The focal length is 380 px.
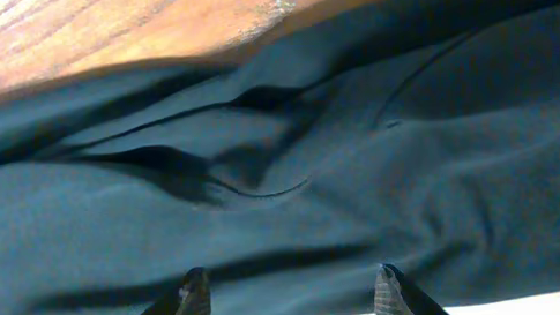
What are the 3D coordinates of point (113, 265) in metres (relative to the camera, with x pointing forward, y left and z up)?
(0.227, 0.100, -0.065)

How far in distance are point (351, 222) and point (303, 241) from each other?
0.03 metres

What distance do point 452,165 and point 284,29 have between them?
0.280 feet

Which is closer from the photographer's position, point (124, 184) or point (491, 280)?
point (491, 280)

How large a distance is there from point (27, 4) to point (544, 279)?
0.880 feet

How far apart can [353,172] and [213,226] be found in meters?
0.08

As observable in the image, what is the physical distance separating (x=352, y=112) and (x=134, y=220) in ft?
0.44

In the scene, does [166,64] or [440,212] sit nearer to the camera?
[440,212]

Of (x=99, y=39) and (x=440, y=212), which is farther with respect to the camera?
(x=99, y=39)

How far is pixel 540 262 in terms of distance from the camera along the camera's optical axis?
150 mm

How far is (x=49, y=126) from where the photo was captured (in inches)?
7.99

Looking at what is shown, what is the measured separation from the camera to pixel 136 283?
0.23 metres

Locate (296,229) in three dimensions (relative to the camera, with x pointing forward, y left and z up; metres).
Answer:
(0.178, -0.008, -0.034)

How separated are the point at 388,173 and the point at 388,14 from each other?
6.1 centimetres

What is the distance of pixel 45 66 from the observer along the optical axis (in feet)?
0.64

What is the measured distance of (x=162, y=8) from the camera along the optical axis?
16.3 cm

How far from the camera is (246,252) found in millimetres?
192

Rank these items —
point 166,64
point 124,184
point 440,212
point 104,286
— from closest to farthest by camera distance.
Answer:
1. point 440,212
2. point 166,64
3. point 124,184
4. point 104,286

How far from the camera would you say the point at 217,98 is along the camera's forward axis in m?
0.17

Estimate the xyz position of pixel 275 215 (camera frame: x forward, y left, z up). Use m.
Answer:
(0.178, 0.002, -0.027)

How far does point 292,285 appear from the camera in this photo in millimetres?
190

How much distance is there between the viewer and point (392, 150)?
5.83 inches

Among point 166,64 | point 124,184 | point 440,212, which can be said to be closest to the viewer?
point 440,212
